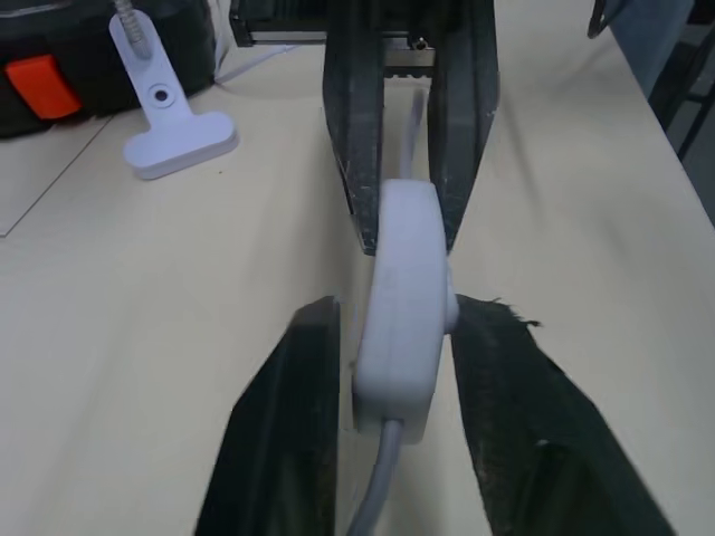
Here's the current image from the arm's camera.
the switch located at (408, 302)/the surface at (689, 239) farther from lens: surface at (689, 239)
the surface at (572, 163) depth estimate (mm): 253
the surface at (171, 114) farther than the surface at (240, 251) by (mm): 75
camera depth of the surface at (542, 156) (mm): 259
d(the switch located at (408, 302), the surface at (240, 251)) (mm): 175
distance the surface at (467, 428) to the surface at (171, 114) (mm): 307
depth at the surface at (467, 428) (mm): 90
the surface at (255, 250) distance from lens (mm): 236
